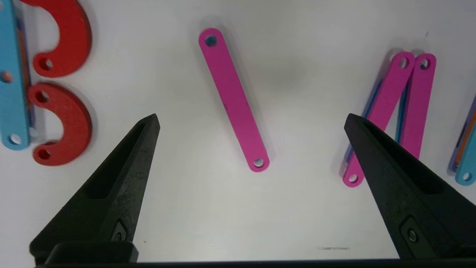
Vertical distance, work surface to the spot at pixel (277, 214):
0 millimeters
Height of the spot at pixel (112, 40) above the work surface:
0 millimeters
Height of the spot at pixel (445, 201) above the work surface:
153 millimeters
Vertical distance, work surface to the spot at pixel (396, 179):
141 millimeters
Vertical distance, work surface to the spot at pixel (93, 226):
152 millimeters
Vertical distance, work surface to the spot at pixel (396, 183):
141 millimeters
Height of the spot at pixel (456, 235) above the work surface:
163 millimeters
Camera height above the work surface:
211 millimeters
